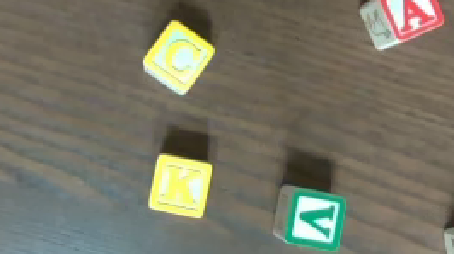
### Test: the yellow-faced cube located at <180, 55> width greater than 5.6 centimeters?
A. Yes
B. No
B

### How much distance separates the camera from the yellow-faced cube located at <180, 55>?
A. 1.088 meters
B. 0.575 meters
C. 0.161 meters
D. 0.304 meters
D

